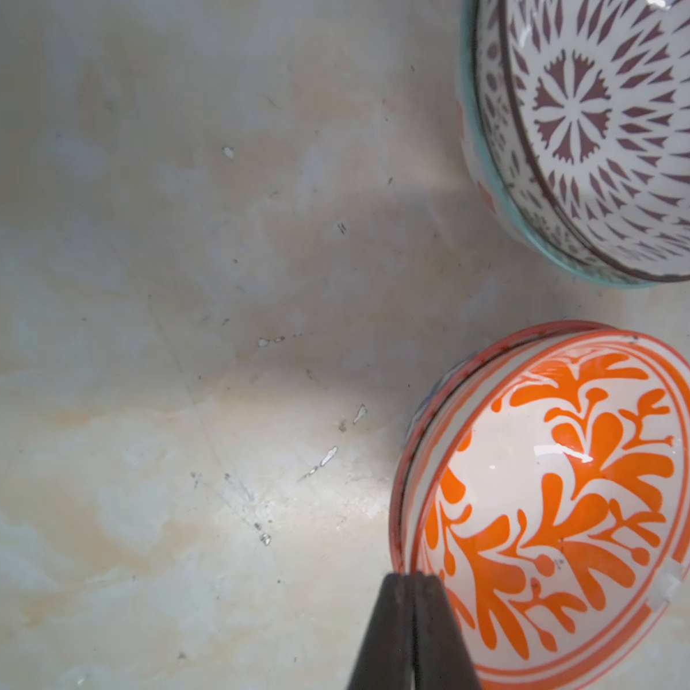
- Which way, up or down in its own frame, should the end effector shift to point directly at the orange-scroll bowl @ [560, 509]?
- Shift down.
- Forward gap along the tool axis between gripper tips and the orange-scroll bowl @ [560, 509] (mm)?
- 51 millimeters ahead.
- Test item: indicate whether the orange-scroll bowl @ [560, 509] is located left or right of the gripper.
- From what I can see, right.
